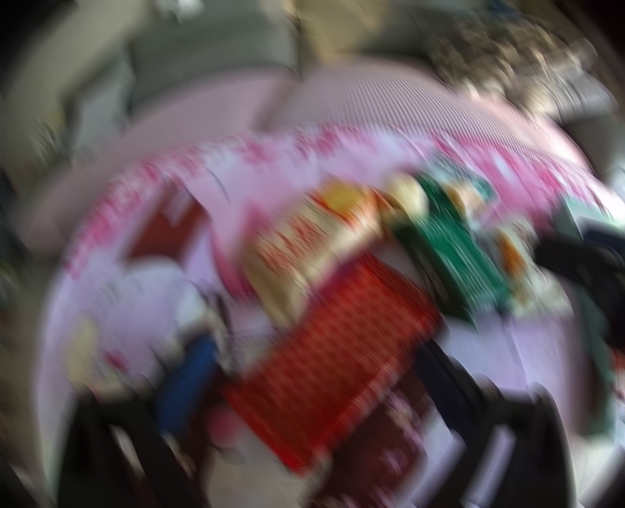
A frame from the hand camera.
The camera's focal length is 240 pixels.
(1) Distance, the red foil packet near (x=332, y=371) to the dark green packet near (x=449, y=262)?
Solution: Approx. 3.3 inches
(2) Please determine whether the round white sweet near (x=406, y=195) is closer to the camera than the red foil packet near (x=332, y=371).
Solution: No
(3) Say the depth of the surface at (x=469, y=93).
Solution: Approx. 10.9 inches
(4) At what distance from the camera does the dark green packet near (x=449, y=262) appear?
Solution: Approx. 4.5 inches
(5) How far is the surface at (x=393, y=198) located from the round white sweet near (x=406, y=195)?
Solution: Approx. 0.3 inches
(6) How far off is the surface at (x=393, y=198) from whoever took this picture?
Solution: Approx. 5.5 inches
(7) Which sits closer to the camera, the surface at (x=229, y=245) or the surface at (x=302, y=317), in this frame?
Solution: The surface at (x=302, y=317)
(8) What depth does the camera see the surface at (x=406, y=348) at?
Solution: Approx. 4.5 inches
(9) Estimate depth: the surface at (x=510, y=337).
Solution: Approx. 4.3 inches
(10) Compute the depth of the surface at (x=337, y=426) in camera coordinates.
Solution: Approx. 3.9 inches
